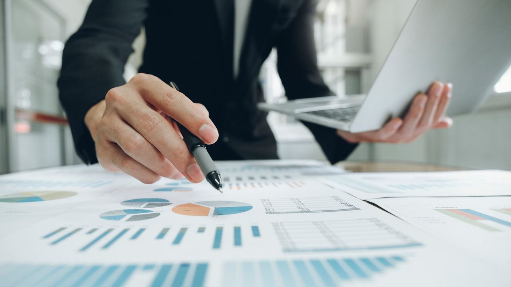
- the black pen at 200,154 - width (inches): 0.5
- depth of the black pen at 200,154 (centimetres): 32.1
